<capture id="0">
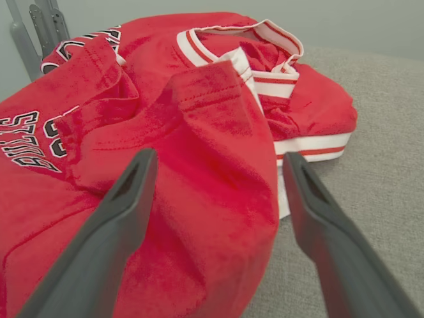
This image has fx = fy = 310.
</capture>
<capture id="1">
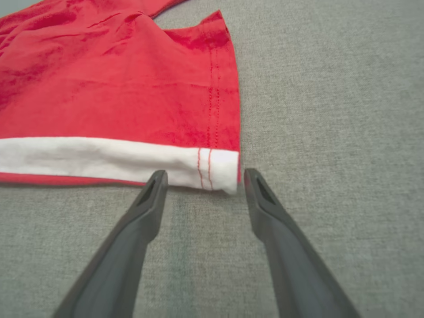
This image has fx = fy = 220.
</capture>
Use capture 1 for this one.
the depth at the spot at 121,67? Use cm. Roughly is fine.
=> approx. 16 centimetres
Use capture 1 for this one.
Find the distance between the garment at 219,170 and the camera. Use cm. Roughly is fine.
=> approx. 10 centimetres
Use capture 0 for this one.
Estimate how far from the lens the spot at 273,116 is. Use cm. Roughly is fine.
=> approx. 21 centimetres
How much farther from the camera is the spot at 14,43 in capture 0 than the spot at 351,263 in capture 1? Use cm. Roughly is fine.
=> 58 centimetres
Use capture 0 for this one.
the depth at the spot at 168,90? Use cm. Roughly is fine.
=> approx. 14 centimetres
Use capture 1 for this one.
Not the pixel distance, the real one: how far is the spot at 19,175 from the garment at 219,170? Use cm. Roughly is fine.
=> approx. 13 centimetres
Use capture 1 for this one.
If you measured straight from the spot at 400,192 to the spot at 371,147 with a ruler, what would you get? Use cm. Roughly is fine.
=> approx. 2 centimetres
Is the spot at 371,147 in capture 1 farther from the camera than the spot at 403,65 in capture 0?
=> no
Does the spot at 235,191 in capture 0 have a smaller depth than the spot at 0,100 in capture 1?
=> yes
